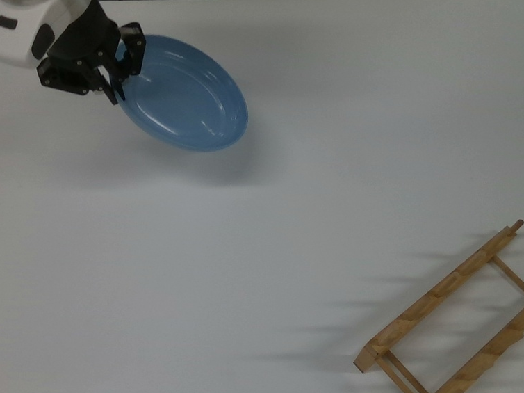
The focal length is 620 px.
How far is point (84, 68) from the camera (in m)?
0.70
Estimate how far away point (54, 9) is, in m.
0.57
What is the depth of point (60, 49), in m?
0.64
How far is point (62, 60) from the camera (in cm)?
68.7
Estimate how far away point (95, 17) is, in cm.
63.5
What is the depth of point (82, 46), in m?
0.65
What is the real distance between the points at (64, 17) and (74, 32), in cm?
3.5
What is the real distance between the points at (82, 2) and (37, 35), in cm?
5.8
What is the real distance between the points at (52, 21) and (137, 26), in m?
0.14
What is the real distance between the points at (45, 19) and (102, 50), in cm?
11.5
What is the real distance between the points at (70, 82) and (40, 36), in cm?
14.5
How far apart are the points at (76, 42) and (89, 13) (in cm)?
3.3
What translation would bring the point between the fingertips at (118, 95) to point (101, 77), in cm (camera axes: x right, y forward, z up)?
-1.2, -3.6, 1.4
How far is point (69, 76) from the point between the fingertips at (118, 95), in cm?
7.8
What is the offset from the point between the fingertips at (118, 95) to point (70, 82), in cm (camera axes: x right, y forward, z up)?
-4.0, -6.9, 0.1
